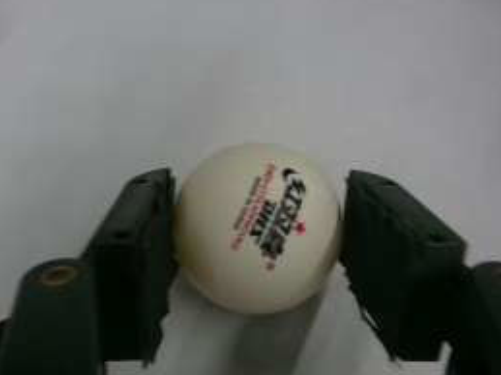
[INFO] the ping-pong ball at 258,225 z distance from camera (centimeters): 7.8
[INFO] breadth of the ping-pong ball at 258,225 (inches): 1.3
